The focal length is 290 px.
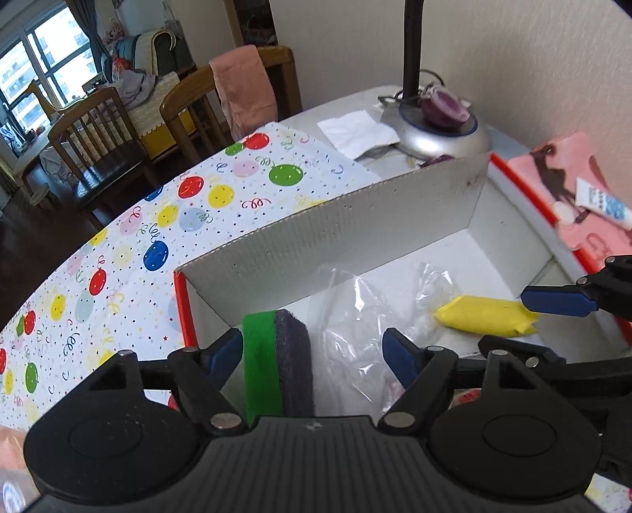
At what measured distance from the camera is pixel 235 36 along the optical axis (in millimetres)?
1422

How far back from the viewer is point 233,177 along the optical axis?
39.9 cm

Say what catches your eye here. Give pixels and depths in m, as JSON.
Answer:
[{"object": "white cardboard box", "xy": [348, 233], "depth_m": 0.232}, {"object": "balloon-print cloth", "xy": [166, 221], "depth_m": 0.373}]

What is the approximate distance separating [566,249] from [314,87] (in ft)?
2.83

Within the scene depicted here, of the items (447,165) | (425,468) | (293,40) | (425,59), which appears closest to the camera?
(425,468)

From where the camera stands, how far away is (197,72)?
2.204 feet

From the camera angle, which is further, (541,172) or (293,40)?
(293,40)

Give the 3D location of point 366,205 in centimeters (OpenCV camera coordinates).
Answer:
(3.9, -4.3, 21.6)

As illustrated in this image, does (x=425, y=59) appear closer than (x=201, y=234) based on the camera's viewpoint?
No

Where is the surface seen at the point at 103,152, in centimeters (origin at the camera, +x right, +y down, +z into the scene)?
(-116.2, -60.7, 124.6)

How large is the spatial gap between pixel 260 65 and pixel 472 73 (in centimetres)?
60.2

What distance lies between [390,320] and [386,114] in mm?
331

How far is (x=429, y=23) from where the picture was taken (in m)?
0.39

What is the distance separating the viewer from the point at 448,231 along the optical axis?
0.29 metres

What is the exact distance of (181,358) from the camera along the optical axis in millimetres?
90

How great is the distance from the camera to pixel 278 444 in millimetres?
52

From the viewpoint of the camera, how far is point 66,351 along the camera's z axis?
0.28m

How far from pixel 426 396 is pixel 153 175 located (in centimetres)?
143.5
